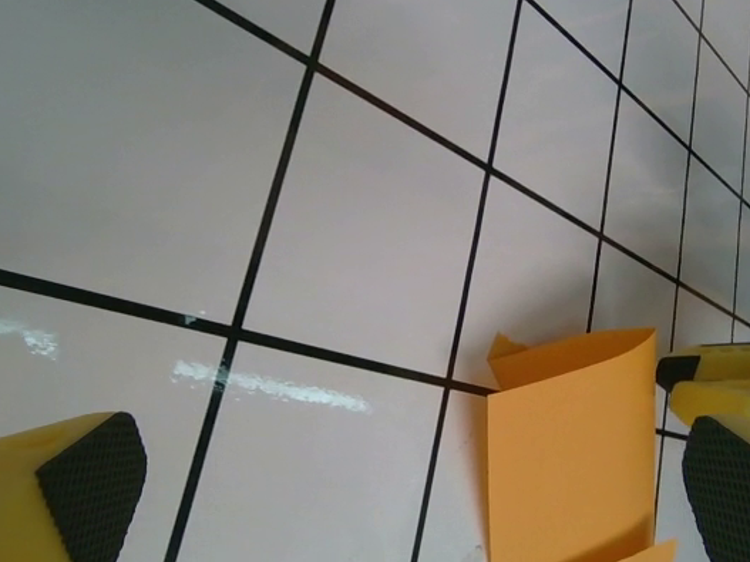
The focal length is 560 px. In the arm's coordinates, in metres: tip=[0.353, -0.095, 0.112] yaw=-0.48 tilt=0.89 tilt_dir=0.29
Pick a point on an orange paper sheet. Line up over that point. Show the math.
Orange paper sheet: at (571, 416)
Going straight down, the gripper lands at: (186, 375)
Offset right in the picture ≈ 0.163 m
Offset up in the picture ≈ -0.029 m
Picture right, in the arm's axes = (cos(yaw), sin(yaw)) = (cos(-0.48), sin(-0.48)) = (0.887, -0.462)
Picture up, in the arm's axes = (-sin(yaw), cos(yaw)) = (0.462, 0.887)
Move = offset right * picture right + offset up * picture up = 0.163 * (0.887, -0.462) + (-0.029) * (0.462, 0.887) = (0.131, -0.101) m
New position = tip + move = (0.353, -0.095) + (0.131, -0.101) = (0.484, -0.196) m
Distance to move = sqrt(0.131^2 + (-0.101)^2) = 0.165 m
Lined up to begin with (within 0.02 m)? 0.165 >= 0.02, so no
